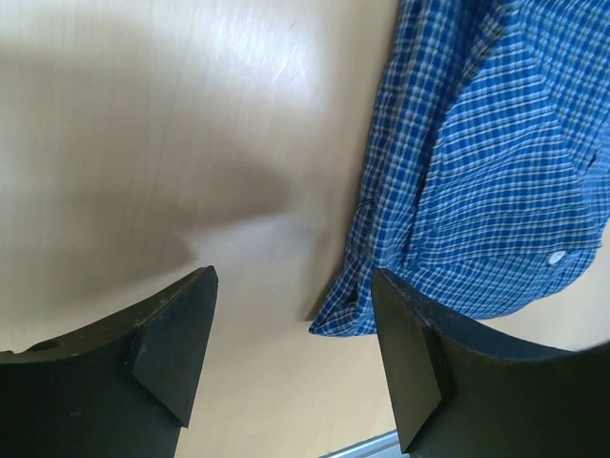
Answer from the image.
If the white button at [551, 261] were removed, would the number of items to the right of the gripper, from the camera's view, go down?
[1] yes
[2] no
1
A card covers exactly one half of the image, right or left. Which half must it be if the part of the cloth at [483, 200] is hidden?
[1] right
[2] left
1
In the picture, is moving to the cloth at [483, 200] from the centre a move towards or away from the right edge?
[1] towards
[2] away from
1
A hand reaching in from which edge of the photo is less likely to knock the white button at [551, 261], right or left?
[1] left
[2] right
1
